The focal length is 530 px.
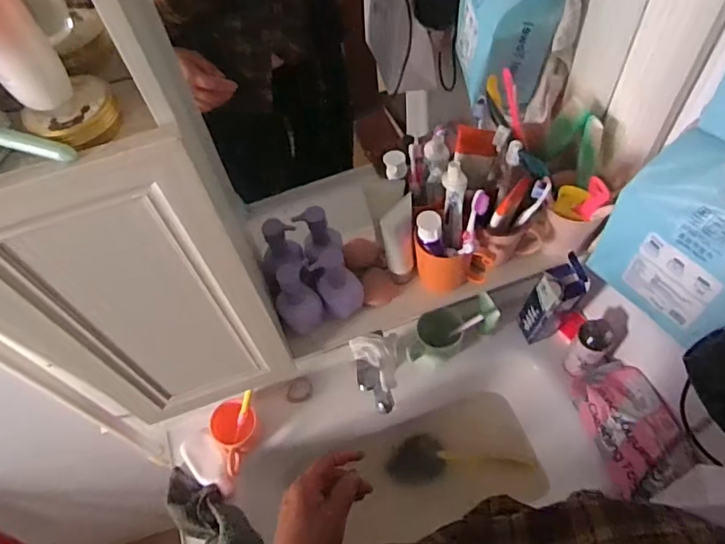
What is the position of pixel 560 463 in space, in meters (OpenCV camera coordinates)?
(0.365, 0.352, 0.974)

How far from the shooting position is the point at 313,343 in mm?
782

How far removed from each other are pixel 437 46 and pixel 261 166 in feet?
1.39

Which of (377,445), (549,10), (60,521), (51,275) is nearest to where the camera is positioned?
(51,275)

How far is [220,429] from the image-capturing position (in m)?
0.93

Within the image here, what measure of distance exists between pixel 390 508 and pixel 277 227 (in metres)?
0.62

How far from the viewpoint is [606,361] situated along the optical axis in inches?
37.35

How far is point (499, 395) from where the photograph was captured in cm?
103.2

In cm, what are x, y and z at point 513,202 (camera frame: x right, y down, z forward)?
(21.0, -9.6, 73.4)

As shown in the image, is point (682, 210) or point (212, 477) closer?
point (682, 210)

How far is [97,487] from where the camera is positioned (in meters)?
1.49

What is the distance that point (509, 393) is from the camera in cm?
102.0

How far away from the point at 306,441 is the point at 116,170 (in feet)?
2.45

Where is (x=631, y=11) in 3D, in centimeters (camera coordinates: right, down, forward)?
(31.0, -30.0, 60.8)

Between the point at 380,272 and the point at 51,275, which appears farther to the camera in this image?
the point at 380,272

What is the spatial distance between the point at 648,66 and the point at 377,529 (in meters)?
0.90

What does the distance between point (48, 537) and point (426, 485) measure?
1.04 meters

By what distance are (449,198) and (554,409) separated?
525 mm

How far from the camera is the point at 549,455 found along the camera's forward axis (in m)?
0.98

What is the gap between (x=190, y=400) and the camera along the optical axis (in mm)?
730

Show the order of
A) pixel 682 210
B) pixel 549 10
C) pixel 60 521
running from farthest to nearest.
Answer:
pixel 60 521
pixel 549 10
pixel 682 210

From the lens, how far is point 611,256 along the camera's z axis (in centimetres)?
62.9

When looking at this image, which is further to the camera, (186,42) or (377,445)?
(377,445)
